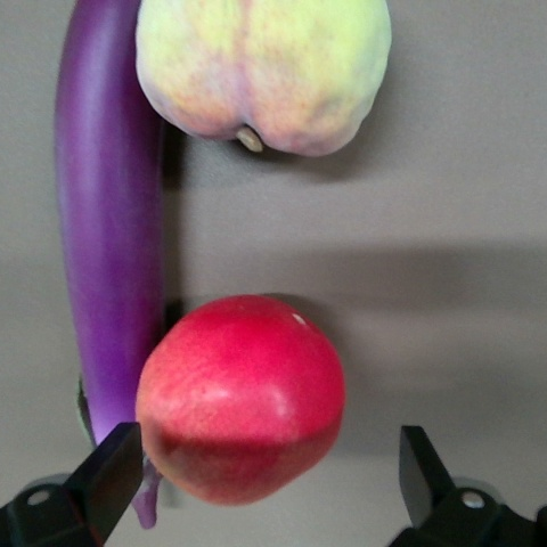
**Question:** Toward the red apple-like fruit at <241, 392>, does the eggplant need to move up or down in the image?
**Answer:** down

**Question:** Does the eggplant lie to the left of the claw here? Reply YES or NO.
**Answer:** YES

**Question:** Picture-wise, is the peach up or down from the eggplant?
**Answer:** up

